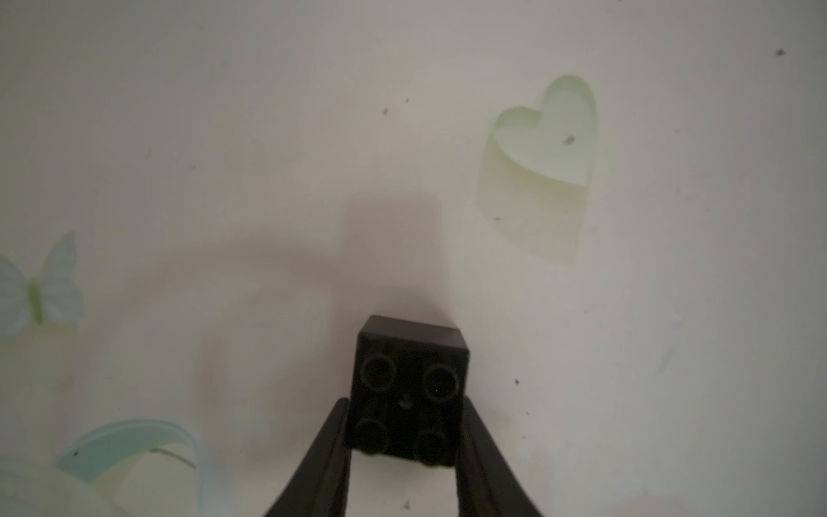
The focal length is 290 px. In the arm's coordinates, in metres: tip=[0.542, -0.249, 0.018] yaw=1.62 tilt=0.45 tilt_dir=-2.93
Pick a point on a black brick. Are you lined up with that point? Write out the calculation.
Black brick: at (409, 358)
Where the gripper would land: (405, 414)
Gap right in the picture ≈ 0.002 m
Gap up in the picture ≈ 0.022 m
Picture right, in the arm's axes = (cos(yaw), sin(yaw)) = (cos(1.62), sin(1.62)) = (-0.049, 0.999)
Picture up, in the arm's axes = (-sin(yaw), cos(yaw)) = (-0.999, -0.049)
Move = gap right × picture right + gap up × picture up = 0.002 × (-0.049, 0.999) + 0.022 × (-0.999, -0.049) = (-0.022, 0.001) m
New position = tip + move = (0.542, -0.249) + (-0.022, 0.001) = (0.520, -0.248) m
Length of the move = √((-0.022)² + 0.001²) = 0.022 m
Lined up (within 0.02 m)? 0.022 ≥ 0.02, so no
